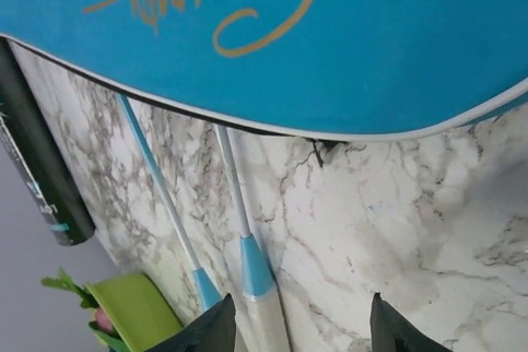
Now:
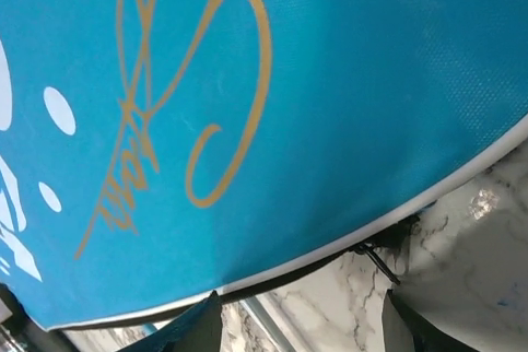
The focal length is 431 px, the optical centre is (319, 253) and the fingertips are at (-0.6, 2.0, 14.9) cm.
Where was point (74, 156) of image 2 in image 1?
out of view
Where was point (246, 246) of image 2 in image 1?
[240, 99]
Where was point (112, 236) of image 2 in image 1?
[131, 20]
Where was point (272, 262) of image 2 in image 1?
[251, 118]
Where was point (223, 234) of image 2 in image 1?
[227, 81]
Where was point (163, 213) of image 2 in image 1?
[186, 36]
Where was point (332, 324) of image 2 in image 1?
[270, 167]
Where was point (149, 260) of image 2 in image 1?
[156, 58]
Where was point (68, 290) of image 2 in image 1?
[53, 23]
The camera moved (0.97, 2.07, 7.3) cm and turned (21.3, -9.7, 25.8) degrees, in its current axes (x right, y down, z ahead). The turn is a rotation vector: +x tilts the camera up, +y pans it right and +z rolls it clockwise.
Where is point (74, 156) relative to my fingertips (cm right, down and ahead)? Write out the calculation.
Same point in image 1: out of view, so can't triangulate
Depth by eye ≈ 17.5 cm
Right of the camera ≈ -10.1 cm
Down from the camera ≈ -4.0 cm
From the fingertips = (right, down, depth) − fingertips = (-10.1, -4.0, 17.5) − (-0.6, 2.0, 14.9) = (-9.5, -6.0, 2.6) cm
Is that point where the fingertips would close? no
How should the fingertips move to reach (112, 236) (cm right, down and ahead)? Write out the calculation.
Same point in image 1: (131, 20)
Lens distortion: small
Without the rotation = (131, 20) rotated by (-21.3, 9.7, -25.8) degrees = (186, 275)
Parallax in x = 186 − 112 = 74 px
Pixels from centre = 186 − 319 = -133 px
Depth = (focal length × move right − pixels from centre × move ahead) / parallax = (431 × 0.97 − (-133) × 7.3) / 74 = (418.07 − (-970.9)) / 74 = 1388.97 / 74 = 18.8 cm
Right of the camera ≈ -9.2 cm
Down from the camera ≈ -0.8 cm
From the fingertips = (right, down, depth) − fingertips = (-9.2, -0.8, 18.8) − (-0.6, 2.0, 14.9) = (-8.6, -2.8, 3.9) cm
Is that point where the fingertips would close? no
